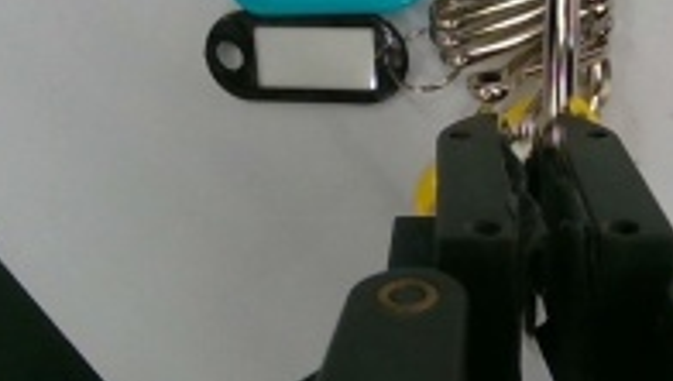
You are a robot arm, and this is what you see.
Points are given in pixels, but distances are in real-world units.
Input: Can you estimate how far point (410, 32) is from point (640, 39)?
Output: About 0.053 m.
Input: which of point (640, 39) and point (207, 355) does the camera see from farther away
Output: Point (207, 355).
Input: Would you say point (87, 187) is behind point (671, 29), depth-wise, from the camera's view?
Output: Yes.
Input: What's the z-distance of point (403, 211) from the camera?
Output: About 0.182 m.
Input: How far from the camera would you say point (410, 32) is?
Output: About 0.173 m.
